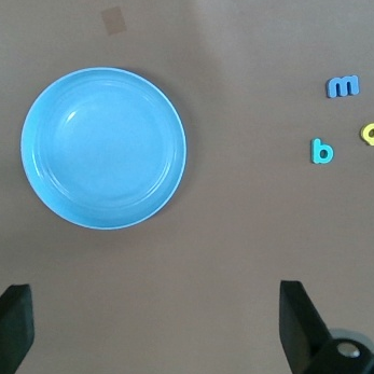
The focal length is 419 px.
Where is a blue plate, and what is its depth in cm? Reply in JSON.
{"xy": [104, 148], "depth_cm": 51.9}
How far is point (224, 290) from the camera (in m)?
0.553
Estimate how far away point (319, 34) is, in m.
0.505
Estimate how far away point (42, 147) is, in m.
0.509
